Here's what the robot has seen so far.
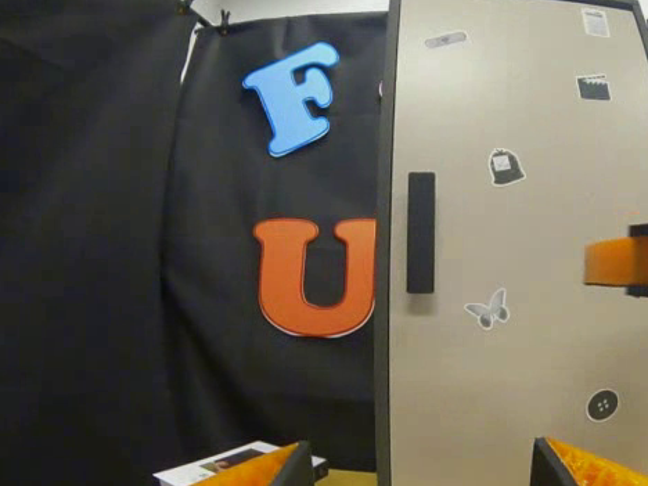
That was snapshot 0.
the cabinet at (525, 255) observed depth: 44.9 centimetres.
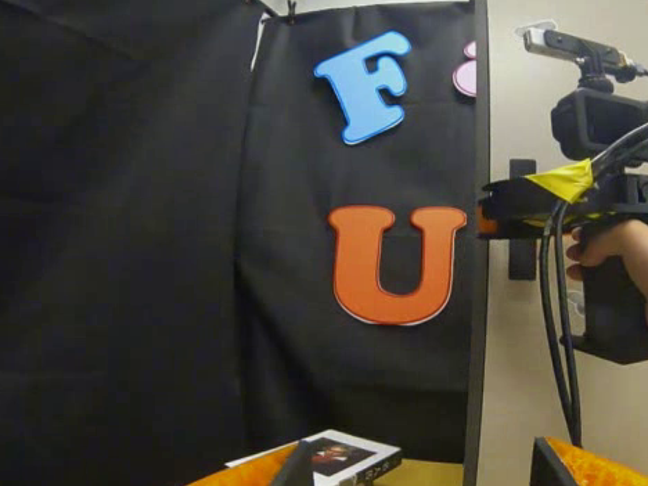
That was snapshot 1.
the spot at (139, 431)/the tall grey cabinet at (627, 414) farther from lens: The spot at (139, 431).
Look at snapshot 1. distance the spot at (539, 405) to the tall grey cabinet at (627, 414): 10.8 centimetres.
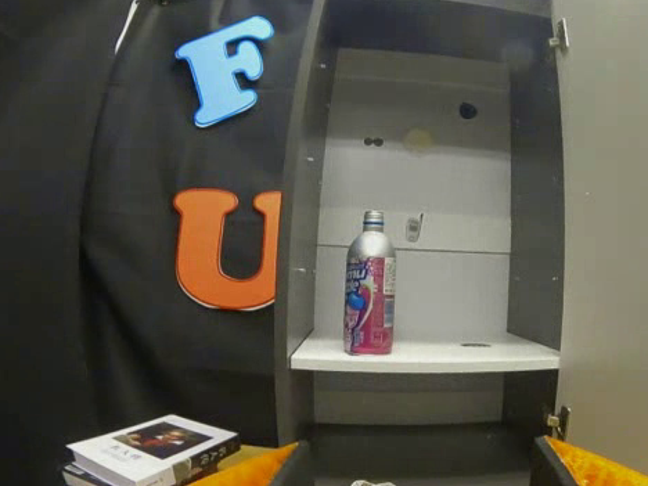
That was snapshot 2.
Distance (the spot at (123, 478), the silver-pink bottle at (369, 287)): 45.2 centimetres.
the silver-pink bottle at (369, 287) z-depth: 51.6 centimetres.
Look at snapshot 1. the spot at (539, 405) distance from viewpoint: 41.0 centimetres.
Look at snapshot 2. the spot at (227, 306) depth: 91.8 centimetres.
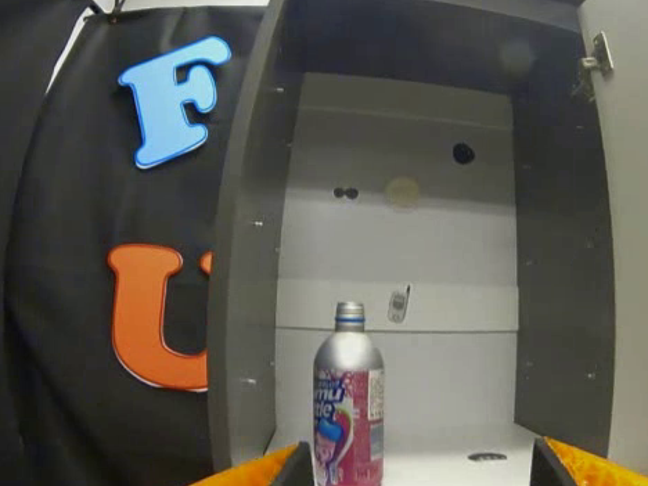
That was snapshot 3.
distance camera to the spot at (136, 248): 77.4 centimetres.
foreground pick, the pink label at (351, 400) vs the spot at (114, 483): The pink label at (351, 400).
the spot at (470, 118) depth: 61.3 centimetres.
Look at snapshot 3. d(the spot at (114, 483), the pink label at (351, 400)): 68.7 centimetres.
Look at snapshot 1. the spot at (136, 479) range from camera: 76.7 centimetres.
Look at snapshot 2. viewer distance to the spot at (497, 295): 71.4 centimetres.
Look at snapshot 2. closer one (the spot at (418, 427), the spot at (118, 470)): The spot at (118, 470).
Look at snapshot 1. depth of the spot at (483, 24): 49.1 centimetres.
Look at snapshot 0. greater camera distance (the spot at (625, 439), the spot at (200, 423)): The spot at (200, 423).
